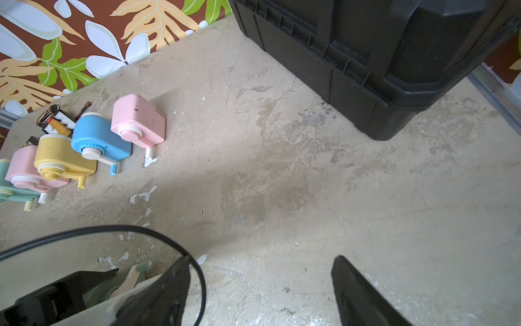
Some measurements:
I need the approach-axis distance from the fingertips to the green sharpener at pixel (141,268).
The green sharpener at pixel (141,268) is 4.7 inches ahead.

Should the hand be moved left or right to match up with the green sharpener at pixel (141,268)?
The green sharpener at pixel (141,268)? left.

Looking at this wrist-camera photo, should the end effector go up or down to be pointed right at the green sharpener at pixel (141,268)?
Down, in its own frame.

